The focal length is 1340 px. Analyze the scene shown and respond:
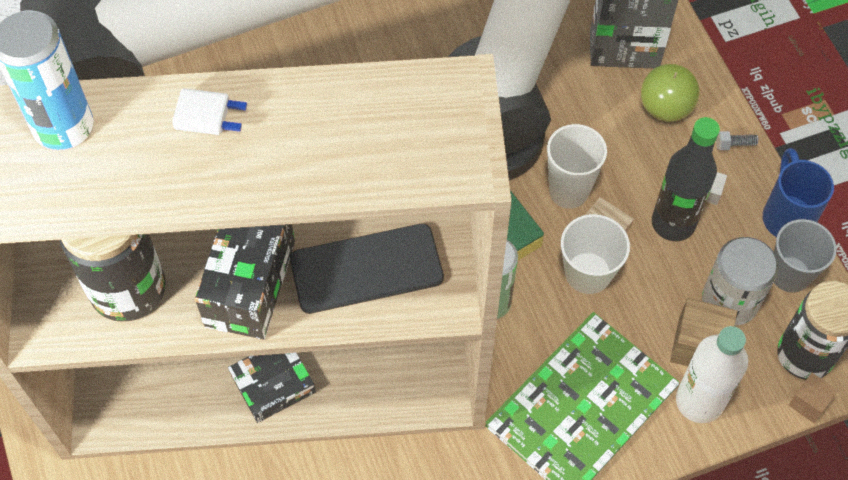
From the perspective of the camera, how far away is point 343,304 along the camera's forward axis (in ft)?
4.548

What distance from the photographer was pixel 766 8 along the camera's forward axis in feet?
9.160

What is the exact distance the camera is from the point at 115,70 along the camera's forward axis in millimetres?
1397

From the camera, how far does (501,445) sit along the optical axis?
1.628 m

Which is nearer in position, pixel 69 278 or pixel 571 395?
pixel 69 278

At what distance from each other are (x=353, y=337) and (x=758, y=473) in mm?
1194

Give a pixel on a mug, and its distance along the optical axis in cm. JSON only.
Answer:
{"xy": [801, 189], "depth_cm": 176.3}

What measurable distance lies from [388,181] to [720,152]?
31.89 inches

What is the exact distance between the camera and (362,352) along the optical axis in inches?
65.74

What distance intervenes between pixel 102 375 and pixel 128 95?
0.575 metres

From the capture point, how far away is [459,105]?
1177 mm

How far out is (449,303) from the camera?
139.4cm

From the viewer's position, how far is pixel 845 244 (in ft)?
8.319

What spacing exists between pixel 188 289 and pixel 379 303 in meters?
0.201

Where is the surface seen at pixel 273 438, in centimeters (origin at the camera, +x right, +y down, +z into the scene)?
(-18.2, 24.0, 161.8)

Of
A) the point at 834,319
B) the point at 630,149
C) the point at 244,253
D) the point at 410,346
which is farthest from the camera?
the point at 630,149

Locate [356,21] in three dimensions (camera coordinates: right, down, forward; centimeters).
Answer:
(-9.7, -31.4, 192.2)

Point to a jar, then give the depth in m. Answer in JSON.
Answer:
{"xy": [816, 332], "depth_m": 1.557}

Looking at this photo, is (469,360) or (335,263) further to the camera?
(469,360)
